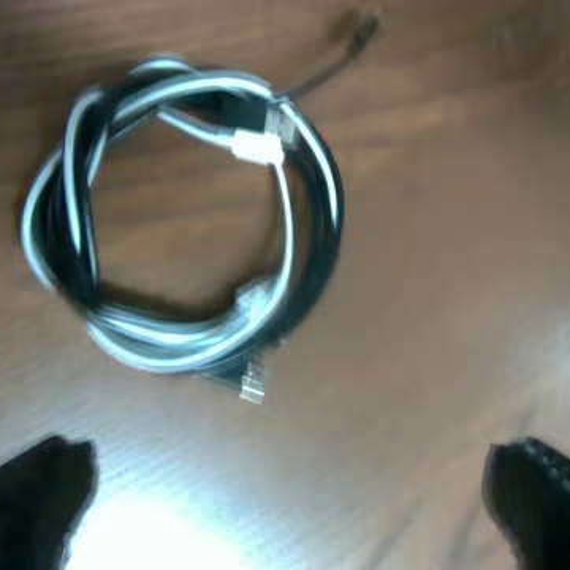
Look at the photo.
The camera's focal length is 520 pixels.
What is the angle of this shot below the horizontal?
Roughly 63 deg.
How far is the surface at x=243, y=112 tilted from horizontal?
Roughly 27 deg.
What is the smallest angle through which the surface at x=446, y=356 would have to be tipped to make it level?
Roughly 0 deg.
